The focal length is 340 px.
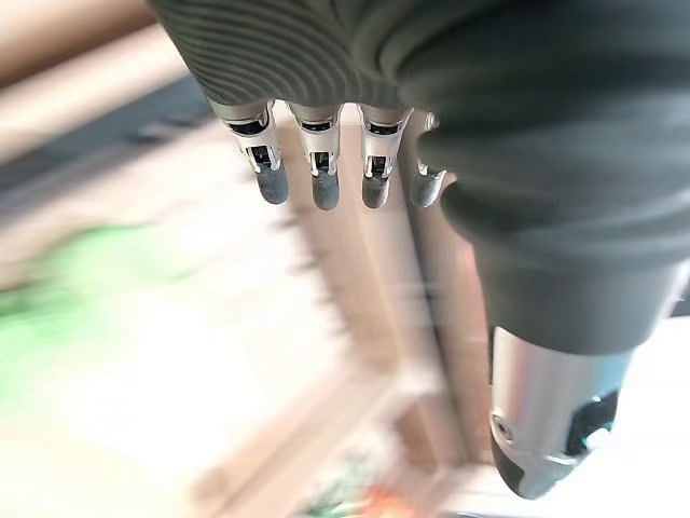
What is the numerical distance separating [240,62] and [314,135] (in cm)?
6.4

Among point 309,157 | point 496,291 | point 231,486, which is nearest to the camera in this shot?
point 496,291

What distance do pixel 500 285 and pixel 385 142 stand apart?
102mm

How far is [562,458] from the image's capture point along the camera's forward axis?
0.259 feet

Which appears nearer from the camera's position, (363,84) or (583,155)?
(583,155)

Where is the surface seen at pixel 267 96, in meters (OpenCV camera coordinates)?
(-0.022, -0.048, 0.089)

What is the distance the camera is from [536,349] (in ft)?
0.230

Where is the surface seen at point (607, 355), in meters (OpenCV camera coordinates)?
(0.048, 0.015, 0.064)

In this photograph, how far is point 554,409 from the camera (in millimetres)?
72

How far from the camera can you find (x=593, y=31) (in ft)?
0.144

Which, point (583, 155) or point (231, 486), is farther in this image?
point (231, 486)

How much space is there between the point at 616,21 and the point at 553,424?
0.240 ft

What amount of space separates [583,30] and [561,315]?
0.149 ft

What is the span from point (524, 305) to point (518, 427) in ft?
0.107

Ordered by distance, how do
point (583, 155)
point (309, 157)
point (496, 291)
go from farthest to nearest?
point (309, 157), point (496, 291), point (583, 155)

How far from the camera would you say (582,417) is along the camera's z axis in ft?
0.234

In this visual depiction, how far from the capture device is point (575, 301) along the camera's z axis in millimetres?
62

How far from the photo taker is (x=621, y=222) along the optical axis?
0.173 feet

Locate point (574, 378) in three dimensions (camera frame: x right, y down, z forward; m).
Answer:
(0.044, 0.020, 0.068)

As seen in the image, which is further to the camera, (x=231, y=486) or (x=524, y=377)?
(x=231, y=486)

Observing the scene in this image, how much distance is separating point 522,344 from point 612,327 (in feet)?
0.053

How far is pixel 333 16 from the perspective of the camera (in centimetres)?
5.7

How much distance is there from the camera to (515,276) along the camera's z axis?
0.065 m
